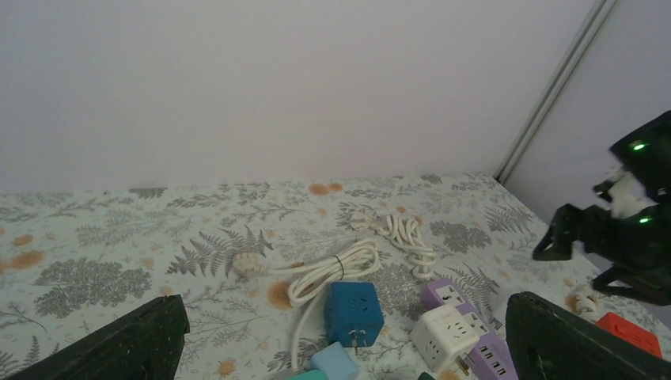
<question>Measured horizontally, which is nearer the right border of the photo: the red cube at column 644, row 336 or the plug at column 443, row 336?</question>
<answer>The red cube.</answer>
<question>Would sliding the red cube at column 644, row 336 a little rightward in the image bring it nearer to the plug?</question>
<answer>No.</answer>
